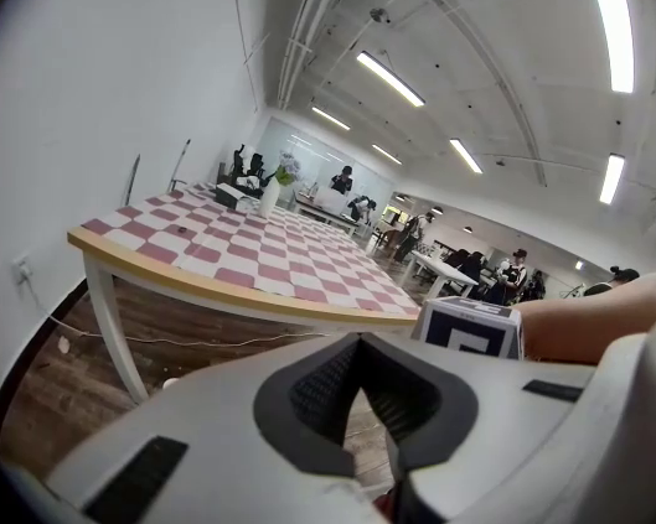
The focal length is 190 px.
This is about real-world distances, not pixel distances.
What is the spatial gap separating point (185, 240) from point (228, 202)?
0.380 m

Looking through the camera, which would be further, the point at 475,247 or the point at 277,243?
the point at 475,247

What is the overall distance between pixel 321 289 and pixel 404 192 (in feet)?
16.623

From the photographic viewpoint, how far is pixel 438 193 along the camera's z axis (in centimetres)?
418.0

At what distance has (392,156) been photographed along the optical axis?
14.518 ft

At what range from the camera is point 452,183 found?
12.875 feet

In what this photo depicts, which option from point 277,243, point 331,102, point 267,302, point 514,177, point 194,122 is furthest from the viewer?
point 331,102

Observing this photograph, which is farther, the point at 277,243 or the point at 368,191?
the point at 368,191

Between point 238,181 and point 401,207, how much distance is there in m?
3.984

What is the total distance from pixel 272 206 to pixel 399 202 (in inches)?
184.04

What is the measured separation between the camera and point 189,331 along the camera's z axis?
0.941 metres

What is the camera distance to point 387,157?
454.4 centimetres

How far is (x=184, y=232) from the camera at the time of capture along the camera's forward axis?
444 mm

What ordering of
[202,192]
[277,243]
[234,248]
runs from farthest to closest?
[202,192] > [277,243] > [234,248]

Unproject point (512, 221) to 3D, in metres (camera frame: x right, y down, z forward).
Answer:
(4.038, -0.846, 2.955)

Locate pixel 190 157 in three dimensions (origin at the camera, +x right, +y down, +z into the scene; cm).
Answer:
(-151.0, -107.7, 165.4)

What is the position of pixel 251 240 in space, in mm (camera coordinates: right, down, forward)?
(-242, -64, 578)

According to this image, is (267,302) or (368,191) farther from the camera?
(368,191)

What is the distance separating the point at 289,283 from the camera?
0.462 metres

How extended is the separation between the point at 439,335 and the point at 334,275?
0.494 m

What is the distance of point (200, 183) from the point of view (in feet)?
2.820

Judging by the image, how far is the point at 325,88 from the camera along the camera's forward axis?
3364mm

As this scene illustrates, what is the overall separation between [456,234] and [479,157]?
6.587 feet
